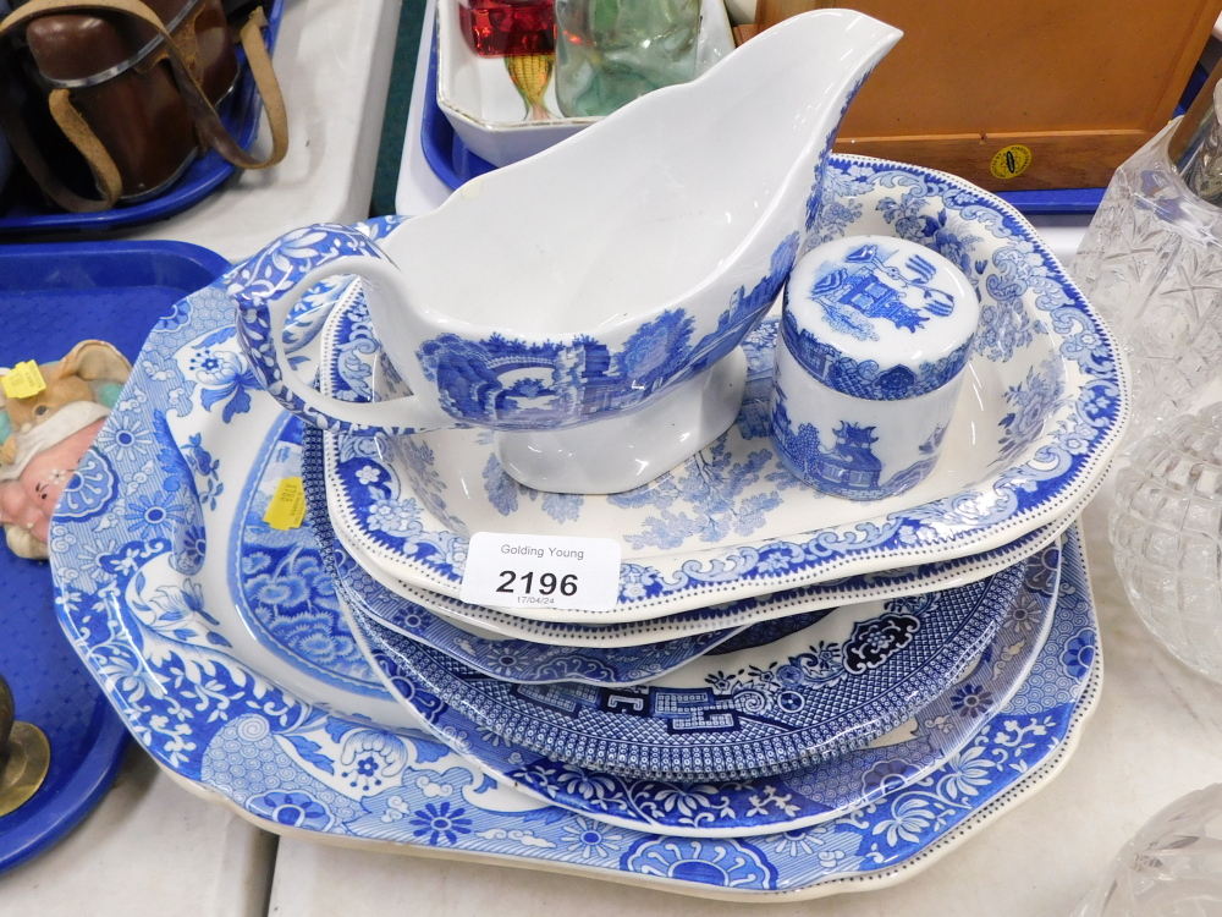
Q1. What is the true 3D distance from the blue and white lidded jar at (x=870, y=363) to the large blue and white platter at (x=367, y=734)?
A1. Approximately 19.5 cm.

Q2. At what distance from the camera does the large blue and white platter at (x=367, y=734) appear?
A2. Somewhere near 44.5 cm.

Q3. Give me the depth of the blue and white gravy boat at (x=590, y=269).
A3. Approximately 48.1 cm.

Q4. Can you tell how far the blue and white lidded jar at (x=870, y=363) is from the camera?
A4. Around 40.4 cm.

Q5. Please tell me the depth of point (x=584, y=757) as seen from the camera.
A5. Close to 41.1 cm.

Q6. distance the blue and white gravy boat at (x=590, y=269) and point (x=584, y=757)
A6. Looks like 16.8 cm.

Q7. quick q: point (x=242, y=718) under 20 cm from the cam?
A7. no

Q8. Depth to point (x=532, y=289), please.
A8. 47.2 cm, roughly.

